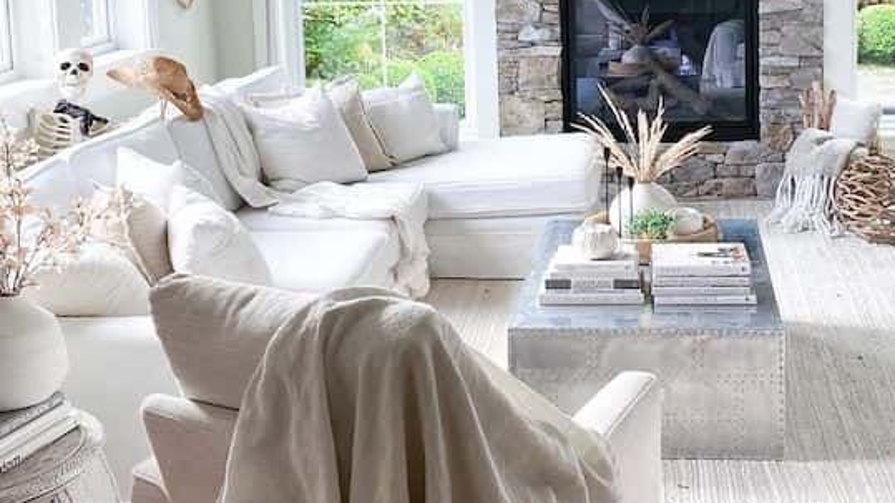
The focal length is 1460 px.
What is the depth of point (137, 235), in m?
3.713
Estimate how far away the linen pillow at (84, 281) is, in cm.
329.5
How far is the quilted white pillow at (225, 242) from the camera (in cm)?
365.0
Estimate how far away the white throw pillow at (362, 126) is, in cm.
573.0
